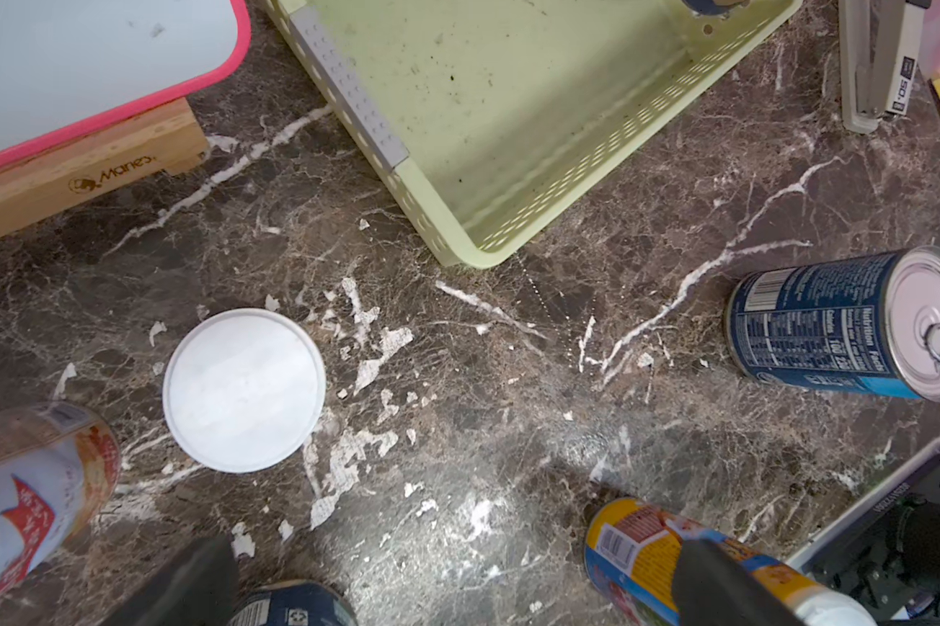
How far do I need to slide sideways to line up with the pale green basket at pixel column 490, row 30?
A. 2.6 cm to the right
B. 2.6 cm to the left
A.
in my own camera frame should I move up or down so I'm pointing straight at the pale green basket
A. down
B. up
B.
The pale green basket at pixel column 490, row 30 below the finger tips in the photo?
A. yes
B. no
B.
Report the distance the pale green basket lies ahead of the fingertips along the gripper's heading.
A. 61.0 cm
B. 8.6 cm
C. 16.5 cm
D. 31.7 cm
D.
